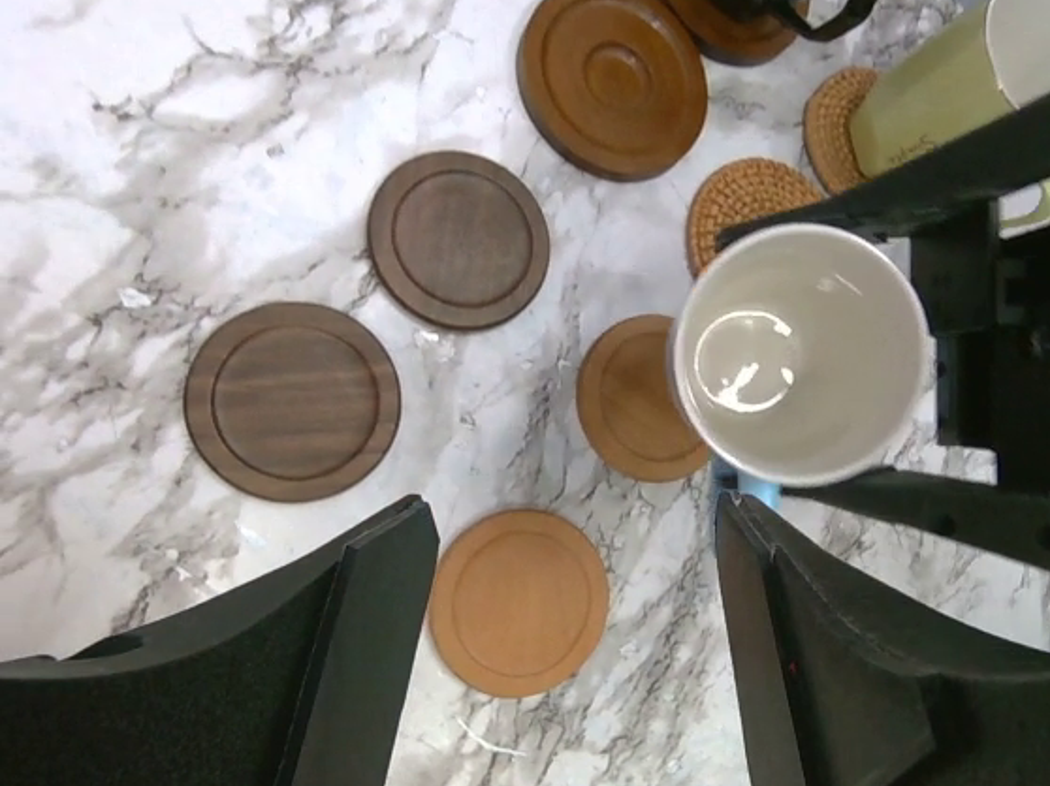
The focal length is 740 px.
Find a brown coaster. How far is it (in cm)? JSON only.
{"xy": [290, 390], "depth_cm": 32.7}
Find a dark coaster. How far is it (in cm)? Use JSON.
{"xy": [612, 83], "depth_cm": 40.0}
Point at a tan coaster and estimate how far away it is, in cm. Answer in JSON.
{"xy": [746, 190], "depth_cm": 43.0}
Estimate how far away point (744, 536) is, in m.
0.12
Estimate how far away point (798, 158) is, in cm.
45.3
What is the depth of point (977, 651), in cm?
6.9
